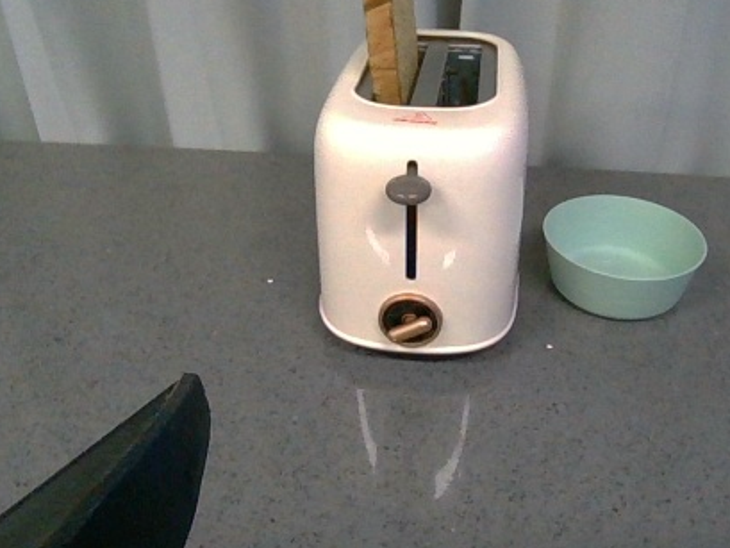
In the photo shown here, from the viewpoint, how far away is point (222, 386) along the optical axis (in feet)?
1.502

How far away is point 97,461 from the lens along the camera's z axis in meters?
0.082

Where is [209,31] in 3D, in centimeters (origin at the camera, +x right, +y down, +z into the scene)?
(-14.6, -23.1, 68.2)

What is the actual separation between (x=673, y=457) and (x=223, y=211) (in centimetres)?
43.2

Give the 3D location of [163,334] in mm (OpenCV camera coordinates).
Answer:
(-139, 42, 507)

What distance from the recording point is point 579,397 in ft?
1.434

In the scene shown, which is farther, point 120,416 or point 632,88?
point 632,88

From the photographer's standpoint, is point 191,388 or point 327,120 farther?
point 327,120

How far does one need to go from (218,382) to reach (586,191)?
40.7 centimetres

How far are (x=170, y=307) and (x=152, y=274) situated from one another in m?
0.052

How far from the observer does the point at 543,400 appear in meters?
0.437

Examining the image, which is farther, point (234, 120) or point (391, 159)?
point (234, 120)

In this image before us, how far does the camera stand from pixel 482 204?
395mm

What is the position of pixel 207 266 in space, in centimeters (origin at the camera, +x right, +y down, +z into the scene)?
(-12.4, -0.6, 57.9)

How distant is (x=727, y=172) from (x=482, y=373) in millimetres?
417

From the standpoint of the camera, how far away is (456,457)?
0.401 m

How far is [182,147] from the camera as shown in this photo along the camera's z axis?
783 mm

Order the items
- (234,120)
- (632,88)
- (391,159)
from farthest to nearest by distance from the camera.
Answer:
(234,120)
(632,88)
(391,159)

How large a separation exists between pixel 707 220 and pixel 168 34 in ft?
1.763

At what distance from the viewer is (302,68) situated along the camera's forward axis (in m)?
0.706

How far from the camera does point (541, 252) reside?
22.90 inches

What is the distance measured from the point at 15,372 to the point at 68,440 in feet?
0.273

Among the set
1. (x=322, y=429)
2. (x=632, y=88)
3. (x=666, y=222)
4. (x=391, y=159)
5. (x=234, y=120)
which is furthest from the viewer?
(x=234, y=120)
